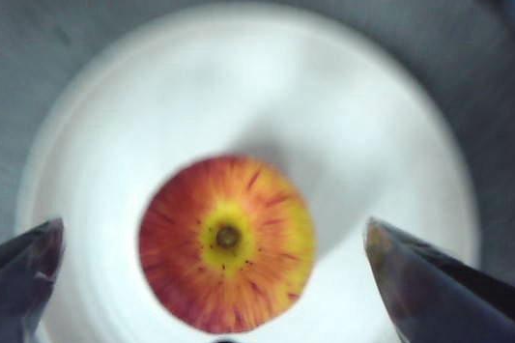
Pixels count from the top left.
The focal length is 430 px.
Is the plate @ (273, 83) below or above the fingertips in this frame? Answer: Above.
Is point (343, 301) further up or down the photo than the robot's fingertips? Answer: Down.
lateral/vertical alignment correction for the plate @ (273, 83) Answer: Right by 27 millimeters, up by 26 millimeters.
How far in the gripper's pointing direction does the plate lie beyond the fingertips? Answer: 87 millimeters.
